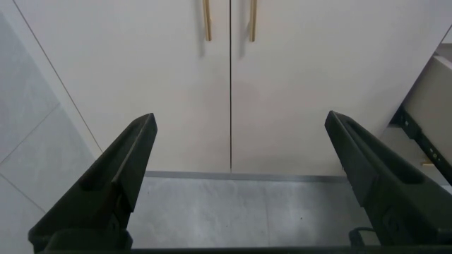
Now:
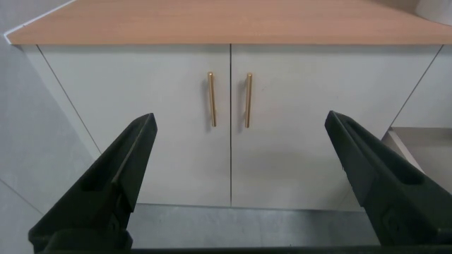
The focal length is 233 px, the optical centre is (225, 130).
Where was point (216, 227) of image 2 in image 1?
[214, 200]
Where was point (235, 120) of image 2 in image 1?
[236, 35]
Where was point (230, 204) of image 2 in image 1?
[230, 171]
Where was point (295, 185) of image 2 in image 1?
[309, 141]
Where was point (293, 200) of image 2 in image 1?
[305, 163]
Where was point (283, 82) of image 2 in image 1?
out of view
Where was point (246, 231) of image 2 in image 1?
[248, 205]
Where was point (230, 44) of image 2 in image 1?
out of view
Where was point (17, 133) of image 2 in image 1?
out of view
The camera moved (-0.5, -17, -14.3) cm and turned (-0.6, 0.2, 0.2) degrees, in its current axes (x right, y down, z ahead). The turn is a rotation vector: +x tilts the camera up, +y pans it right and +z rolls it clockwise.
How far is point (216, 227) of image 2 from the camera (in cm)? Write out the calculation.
Match in image 1: (214, 200)
Lens distortion: small
Corrected for the turn = (214, 200) rotated by (0.6, -0.2, -0.2) degrees = (213, 197)
Parallax in y = 197 - 227 = -30 px
Pixels from centre = 197 - 130 = 67 px
Depth = (focal length * move down - pixels from centre * move ahead) / parallax = (233 * (-17) - 67 * (-14.3)) / (-30) = (-3961 - (-958.1)) / (-30) = -3002.9 / (-30) = 100.1 cm
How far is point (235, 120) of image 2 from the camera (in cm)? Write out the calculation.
Match in image 1: (236, 35)
Lens distortion: small
Corrected for the turn = (236, 35) rotated by (0.6, -0.2, -0.2) degrees = (235, 32)
Parallax in y = 32 - 120 = -88 px
Pixels from centre = 32 - 130 = -98 px
Depth = (focal length * move down - pixels from centre * move ahead) / parallax = (233 * (-17) - (-98) * (-14.3)) / (-88) = (-3961 - 1401.4) / (-88) = -5362.4 / (-88) = 60.9 cm
